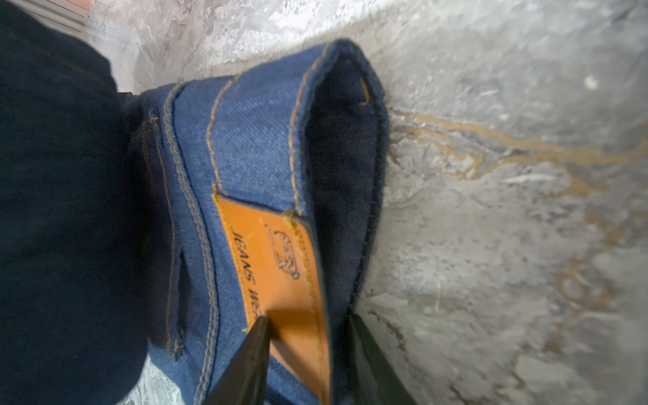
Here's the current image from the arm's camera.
Say the depth of pixel (53, 193). (Unit: inches) Answer in JSON.
Answer:
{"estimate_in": 4.4}
Depth estimate for pixel (252, 319), please. (Unit: inches) Answer in JSON.
Answer:
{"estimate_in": 4.0}
Say whether pixel (540, 187) is located less than 2 inches from the camera that shot this. Answer in JSON.
Answer:
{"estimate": false}
Find out if pixel (314, 351) is farther than 1 inch from the camera
Answer in JSON.
Answer:
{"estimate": true}
Can you tell me whether pixel (431, 93) or pixel (333, 20) is closer to the camera? Answer in JSON.
Answer:
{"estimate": "pixel (431, 93)"}
Depth to pixel (495, 49), please. (Unit: inches) Answer in JSON.
Answer:
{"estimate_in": 2.7}
